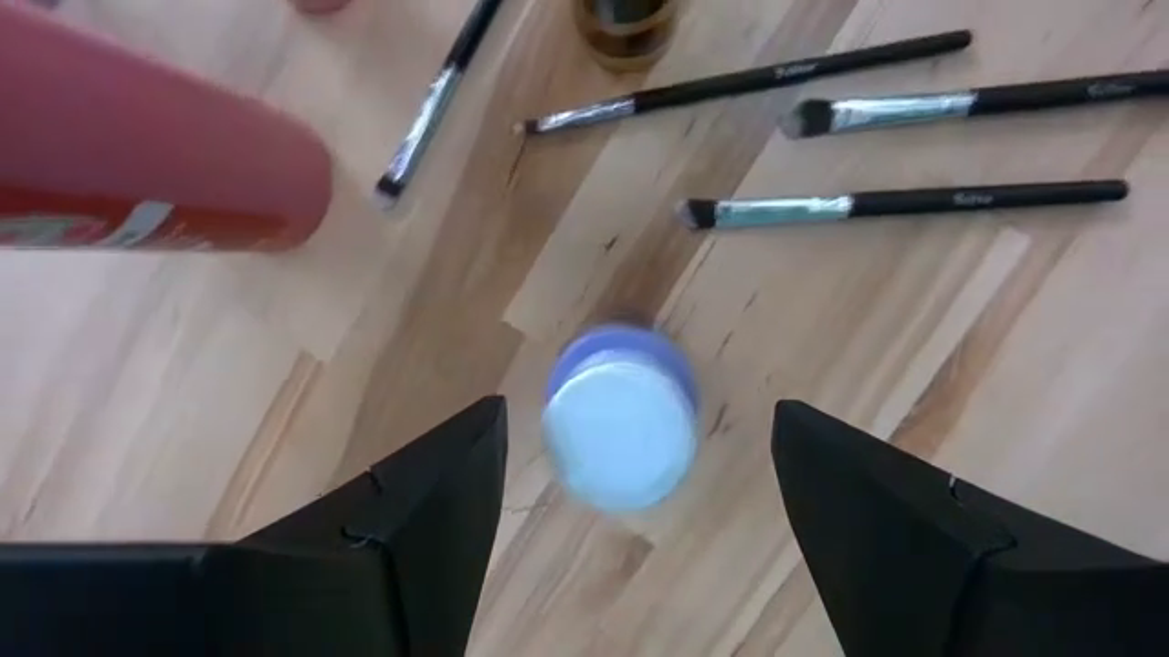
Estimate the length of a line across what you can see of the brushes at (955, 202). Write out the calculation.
True size ≈ 13.3 cm
Endpoints: (683, 215), (1125, 194)
Size in pixels = √((1125 − 683)² + (215 − 194)²) = 442 px
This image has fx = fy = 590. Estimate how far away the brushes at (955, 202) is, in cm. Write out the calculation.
Depth = focal length × true size / size in pixels = 590 × 13.3 / 442 = 17.8 cm
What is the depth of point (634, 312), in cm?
20.0
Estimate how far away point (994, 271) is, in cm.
18.7
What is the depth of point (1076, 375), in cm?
18.9
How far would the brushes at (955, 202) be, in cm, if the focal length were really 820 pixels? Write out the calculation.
Depth = focal length × true size / size in pixels = 820 × 13.3 / 442 = 24.7 cm
